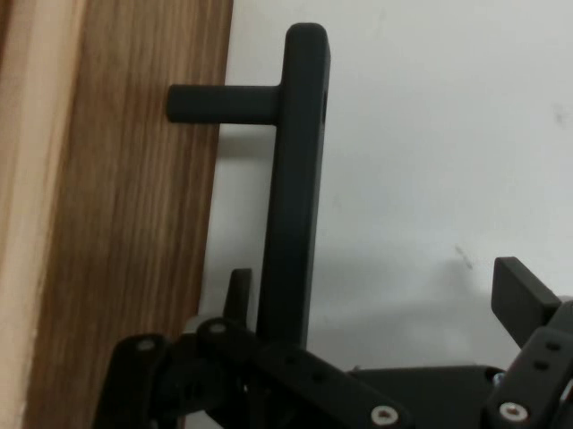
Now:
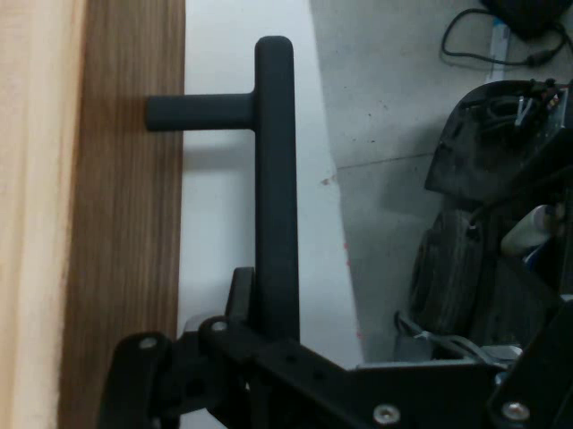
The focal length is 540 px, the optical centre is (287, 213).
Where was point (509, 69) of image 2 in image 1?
out of view
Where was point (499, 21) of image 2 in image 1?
out of view
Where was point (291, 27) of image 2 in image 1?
out of view
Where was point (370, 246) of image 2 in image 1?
out of view
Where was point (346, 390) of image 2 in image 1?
on the gripper
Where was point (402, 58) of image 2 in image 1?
out of view
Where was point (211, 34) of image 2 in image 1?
out of view
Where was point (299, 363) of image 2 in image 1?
on the gripper
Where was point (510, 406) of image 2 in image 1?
on the gripper
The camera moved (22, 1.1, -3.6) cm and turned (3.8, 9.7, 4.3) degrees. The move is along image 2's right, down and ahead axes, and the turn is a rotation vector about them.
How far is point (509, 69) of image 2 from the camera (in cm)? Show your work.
Match in image 1: out of view, so can't triangulate
Depth by eye ≈ 92.5 cm
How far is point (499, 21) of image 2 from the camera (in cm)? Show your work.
Match in image 1: out of view, so can't triangulate
Depth by eye ≈ 94.5 cm
